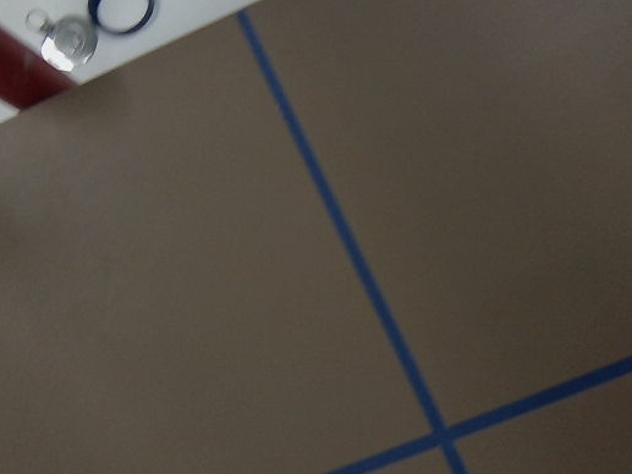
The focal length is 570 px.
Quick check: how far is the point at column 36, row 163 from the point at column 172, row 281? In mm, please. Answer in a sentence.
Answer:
distance from the point at column 36, row 163 to the point at column 172, row 281 is roughly 163 millimetres
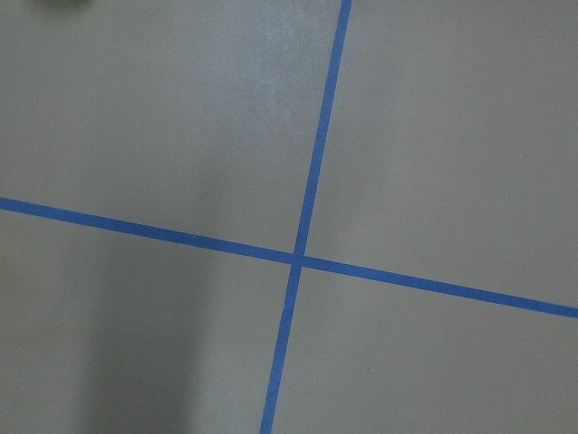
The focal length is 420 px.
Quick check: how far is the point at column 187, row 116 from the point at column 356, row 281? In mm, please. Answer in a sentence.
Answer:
distance from the point at column 187, row 116 to the point at column 356, row 281 is roughly 219 millimetres
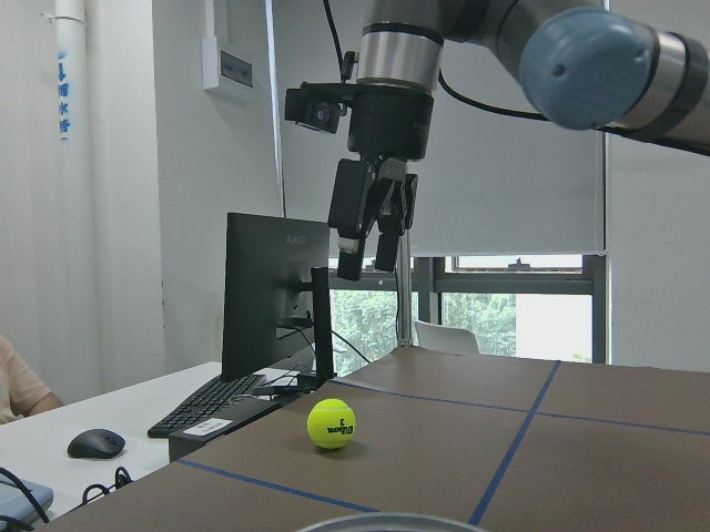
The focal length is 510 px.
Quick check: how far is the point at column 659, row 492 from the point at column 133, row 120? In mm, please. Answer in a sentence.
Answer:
distance from the point at column 659, row 492 to the point at column 133, row 120 is roughly 2301 millimetres
